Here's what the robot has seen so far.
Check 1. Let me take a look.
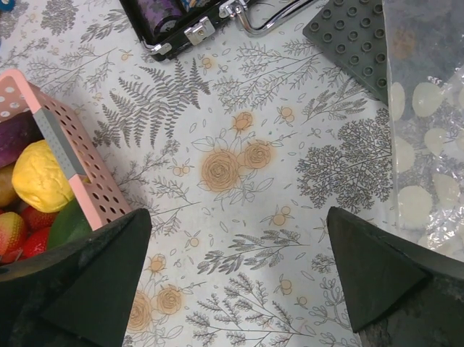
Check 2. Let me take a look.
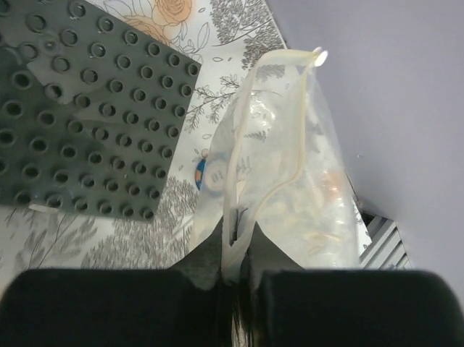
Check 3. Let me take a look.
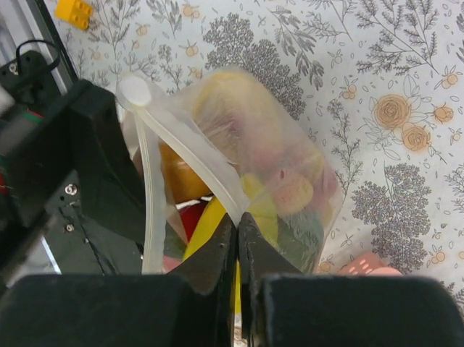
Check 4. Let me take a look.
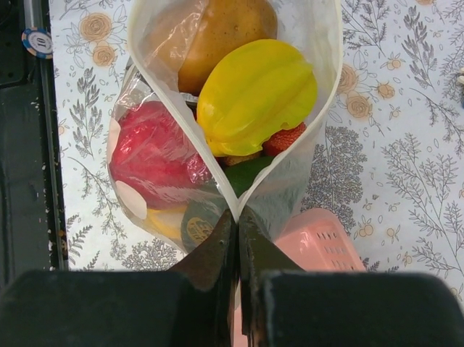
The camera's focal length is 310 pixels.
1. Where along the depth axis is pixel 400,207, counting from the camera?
Approx. 339 mm
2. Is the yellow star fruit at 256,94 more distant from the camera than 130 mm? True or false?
True
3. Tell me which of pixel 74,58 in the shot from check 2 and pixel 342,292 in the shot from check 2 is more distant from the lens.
Pixel 74,58 in the shot from check 2
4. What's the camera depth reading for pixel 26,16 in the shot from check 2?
Approx. 168 mm
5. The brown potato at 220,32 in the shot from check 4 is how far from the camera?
Approx. 182 mm
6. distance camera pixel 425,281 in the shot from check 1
Approx. 70 mm
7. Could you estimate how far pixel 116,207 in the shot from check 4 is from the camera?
Approx. 346 mm
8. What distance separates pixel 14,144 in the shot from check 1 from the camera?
Approx. 321 mm
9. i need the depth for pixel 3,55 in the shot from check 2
Approx. 166 mm
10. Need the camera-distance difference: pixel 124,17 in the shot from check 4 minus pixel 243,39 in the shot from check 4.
Approx. 205 mm
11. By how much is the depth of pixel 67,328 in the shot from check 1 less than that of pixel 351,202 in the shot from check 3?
287 mm
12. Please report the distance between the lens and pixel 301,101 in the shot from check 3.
Approx. 366 mm
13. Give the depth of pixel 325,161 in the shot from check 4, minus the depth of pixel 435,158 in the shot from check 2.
56 mm
